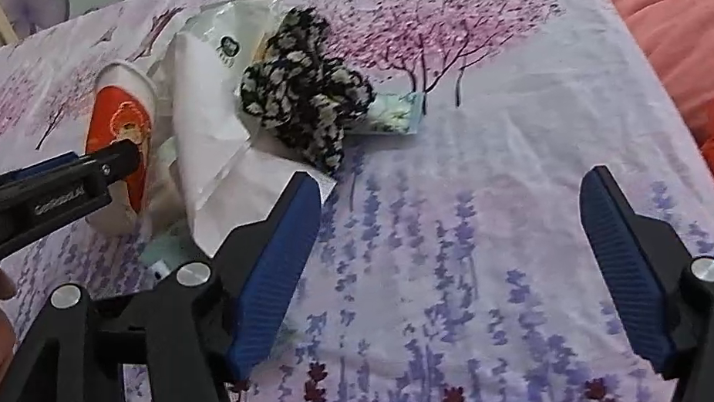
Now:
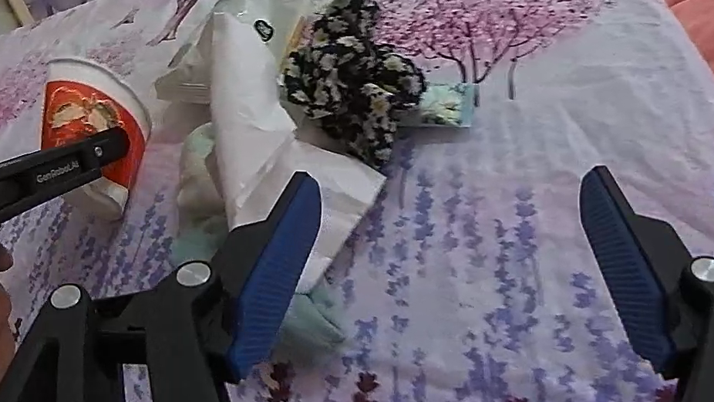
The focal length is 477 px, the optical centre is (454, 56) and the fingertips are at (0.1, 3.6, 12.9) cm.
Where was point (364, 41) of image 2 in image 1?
[312, 55]
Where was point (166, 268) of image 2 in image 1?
[143, 271]
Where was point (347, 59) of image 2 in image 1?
[296, 73]
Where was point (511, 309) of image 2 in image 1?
[449, 304]
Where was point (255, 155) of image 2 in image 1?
[213, 163]
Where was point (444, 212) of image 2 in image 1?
[390, 214]
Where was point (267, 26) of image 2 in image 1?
[233, 42]
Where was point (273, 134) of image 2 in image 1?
[228, 144]
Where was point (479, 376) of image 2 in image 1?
[418, 366]
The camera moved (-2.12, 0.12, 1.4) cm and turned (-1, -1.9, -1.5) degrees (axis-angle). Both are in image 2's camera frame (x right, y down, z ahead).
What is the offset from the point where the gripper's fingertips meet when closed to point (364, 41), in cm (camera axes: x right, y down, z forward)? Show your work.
Same point in image 1: (312, 55)
Lens distortion: too large to triangulate
Depth: about 21.6 cm
Right of the camera = (x - centre x) * depth / focal length = (364 - 454) * 21.6 / 477 = -4.1 cm
Down from the camera = (y - centre y) * depth / focal length = (41 - 56) * 21.6 / 477 = -0.7 cm
Offset = (right, down, depth) - fingertips = (-4.1, -0.7, 21.6) - (0.1, 3.6, 12.9) = (-4.2, -4.3, 8.7) cm
Is that point where the fingertips would close? no
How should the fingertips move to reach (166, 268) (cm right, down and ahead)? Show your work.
Same point in image 1: (143, 271)
Lens distortion: too large to triangulate
Depth: about 19.5 cm
Right of the camera: about -14.8 cm
Down from the camera: about 11.0 cm
Offset = (right, down, depth) - fingertips = (-14.8, 11.0, 19.5) - (0.1, 3.6, 12.9) = (-14.9, 7.4, 6.6) cm
Is that point where the fingertips would close? no
